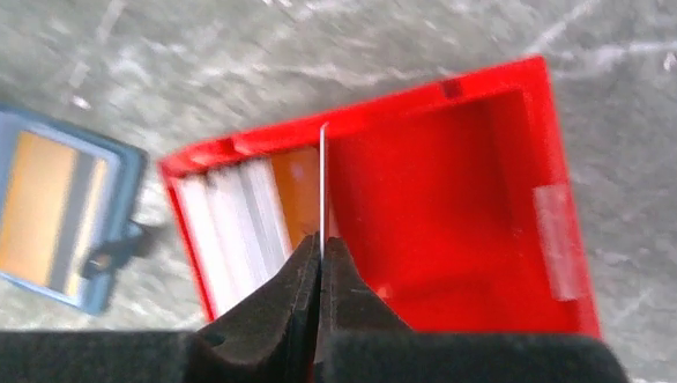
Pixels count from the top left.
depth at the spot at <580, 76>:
252 millimeters
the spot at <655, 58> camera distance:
247 millimeters
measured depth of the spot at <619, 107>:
252 millimeters
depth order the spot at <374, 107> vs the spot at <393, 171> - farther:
the spot at <393, 171>
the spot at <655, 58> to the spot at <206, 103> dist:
235 millimeters
